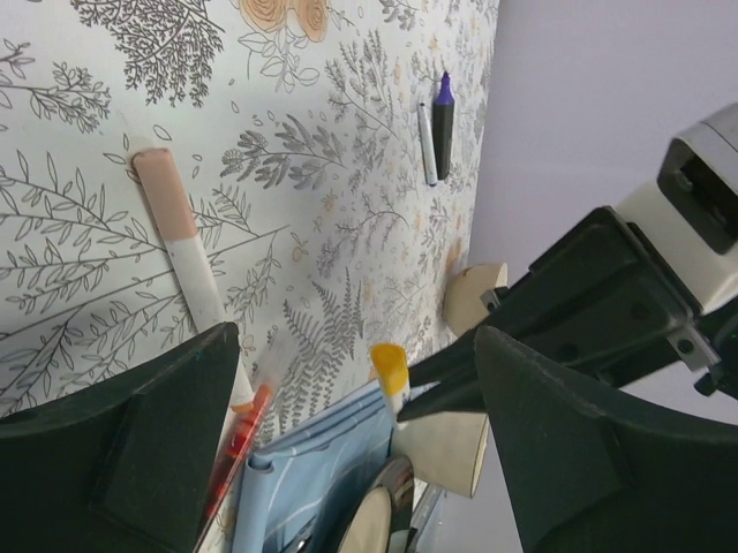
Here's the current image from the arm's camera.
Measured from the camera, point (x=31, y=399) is 130 mm away.
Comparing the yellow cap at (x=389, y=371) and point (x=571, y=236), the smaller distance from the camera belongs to the yellow cap at (x=389, y=371).
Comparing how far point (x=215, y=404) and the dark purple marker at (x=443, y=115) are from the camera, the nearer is point (x=215, y=404).
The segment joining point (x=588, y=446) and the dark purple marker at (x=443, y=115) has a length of 382 mm.
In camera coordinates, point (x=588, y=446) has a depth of 78 mm.
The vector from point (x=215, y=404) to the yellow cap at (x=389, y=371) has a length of 62 mm.
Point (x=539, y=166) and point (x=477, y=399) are 537 mm apart.
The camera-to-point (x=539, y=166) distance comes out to 659 mm.
